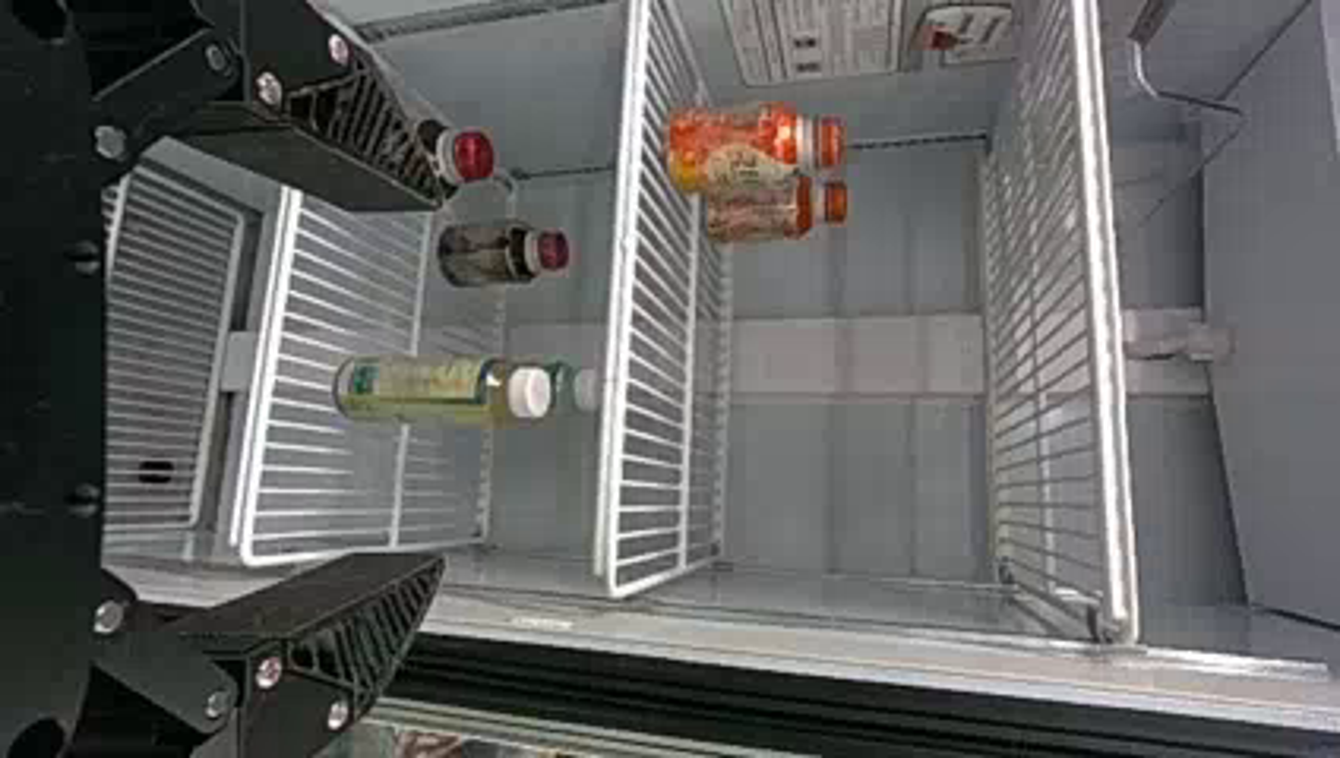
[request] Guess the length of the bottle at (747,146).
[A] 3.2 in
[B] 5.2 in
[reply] [B] 5.2 in
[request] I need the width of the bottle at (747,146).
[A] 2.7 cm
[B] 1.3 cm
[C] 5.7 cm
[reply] [C] 5.7 cm
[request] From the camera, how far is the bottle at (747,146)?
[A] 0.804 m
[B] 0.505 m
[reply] [B] 0.505 m
